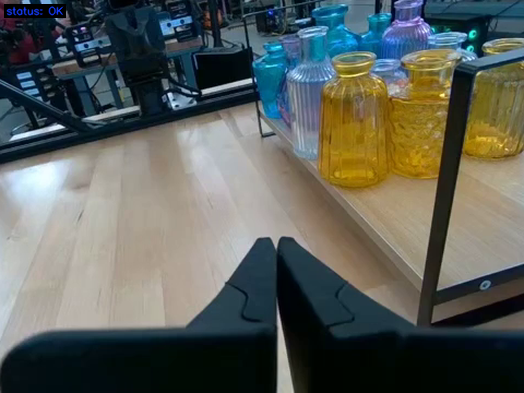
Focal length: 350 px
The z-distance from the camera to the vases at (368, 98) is 28.9 centimeters.
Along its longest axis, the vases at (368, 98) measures 12.0 centimeters.
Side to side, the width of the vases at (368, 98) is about 5.6 centimeters.
